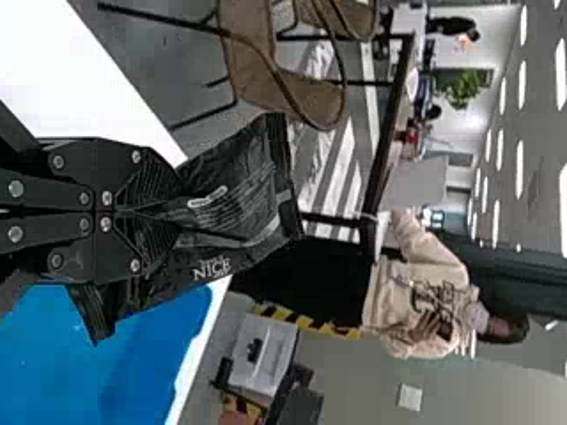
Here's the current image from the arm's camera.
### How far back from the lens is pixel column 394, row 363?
2.402 m

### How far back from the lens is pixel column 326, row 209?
4.334 m

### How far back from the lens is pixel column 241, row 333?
2.745 m

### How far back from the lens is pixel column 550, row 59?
6.044 m

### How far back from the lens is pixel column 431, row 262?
1.770 m

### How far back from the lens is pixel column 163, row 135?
0.603 m

